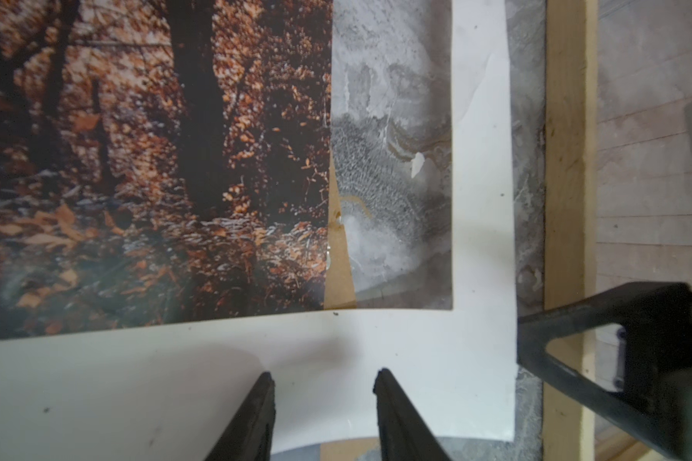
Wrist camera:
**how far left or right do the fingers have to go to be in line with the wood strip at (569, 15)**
Right: 15.1cm

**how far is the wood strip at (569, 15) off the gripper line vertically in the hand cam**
Up: 13.0cm

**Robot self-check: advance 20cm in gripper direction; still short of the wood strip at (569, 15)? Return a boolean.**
False

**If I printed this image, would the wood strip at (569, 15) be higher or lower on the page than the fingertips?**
Higher

